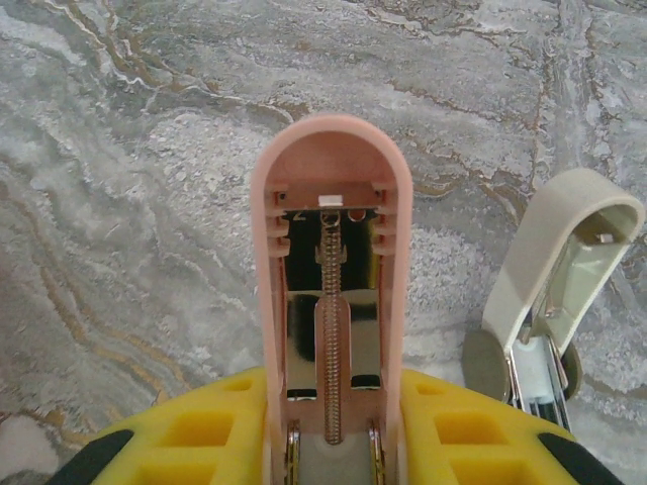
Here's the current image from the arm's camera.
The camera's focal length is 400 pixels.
farther one between the point at column 438, row 283 and the point at column 33, row 421 = the point at column 438, row 283
the open beige stapler at column 551, row 288 or the point at column 271, row 28 farther away = the point at column 271, row 28
the point at column 421, row 282 z distance from camera = 153 mm
depth of the point at column 477, row 166 = 177 mm
Euclidean the open beige stapler at column 551, row 288–the point at column 203, row 308 = 109 mm
the point at column 203, row 308 depth estimate = 138 mm
